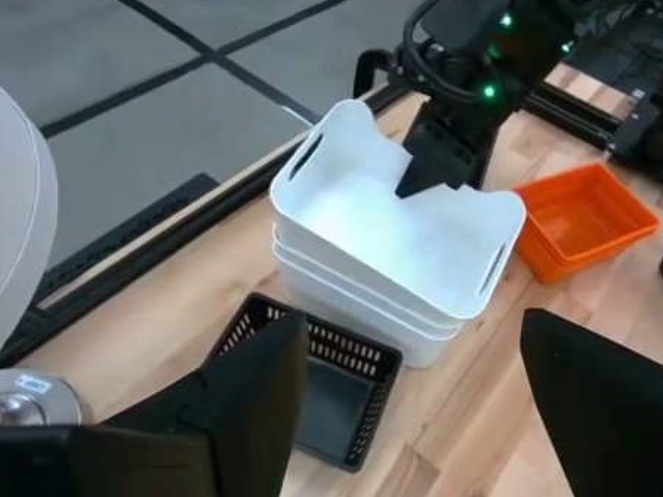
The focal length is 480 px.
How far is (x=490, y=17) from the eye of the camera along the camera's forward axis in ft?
1.01

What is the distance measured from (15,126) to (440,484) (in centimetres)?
40.5

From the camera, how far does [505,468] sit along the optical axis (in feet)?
1.41

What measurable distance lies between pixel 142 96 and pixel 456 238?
200.1 centimetres

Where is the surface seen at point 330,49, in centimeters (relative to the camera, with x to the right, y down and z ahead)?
(0.1, -102.8, 248.0)

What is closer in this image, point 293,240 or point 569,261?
point 293,240

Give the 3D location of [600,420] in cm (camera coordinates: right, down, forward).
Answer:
(4.3, 2.7, 7.2)

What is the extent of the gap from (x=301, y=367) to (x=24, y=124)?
0.20m

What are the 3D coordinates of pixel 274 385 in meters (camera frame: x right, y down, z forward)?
(-0.009, 0.023, 0.082)

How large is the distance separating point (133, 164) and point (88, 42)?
900mm

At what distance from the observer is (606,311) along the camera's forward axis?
21.31 inches

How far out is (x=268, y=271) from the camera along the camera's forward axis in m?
0.55

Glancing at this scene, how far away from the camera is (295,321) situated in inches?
3.90

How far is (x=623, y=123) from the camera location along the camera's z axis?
2.388 ft

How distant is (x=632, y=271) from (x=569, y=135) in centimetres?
27.1

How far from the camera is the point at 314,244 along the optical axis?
0.41m

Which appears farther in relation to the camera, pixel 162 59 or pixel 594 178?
pixel 162 59

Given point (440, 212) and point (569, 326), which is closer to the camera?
point (569, 326)

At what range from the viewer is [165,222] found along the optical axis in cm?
56.5

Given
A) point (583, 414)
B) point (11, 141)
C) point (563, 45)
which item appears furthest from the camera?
point (563, 45)

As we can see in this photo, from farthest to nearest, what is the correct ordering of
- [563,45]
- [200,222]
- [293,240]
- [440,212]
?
[200,222]
[440,212]
[293,240]
[563,45]

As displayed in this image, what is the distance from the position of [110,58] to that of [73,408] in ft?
7.42

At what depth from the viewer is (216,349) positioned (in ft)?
1.40
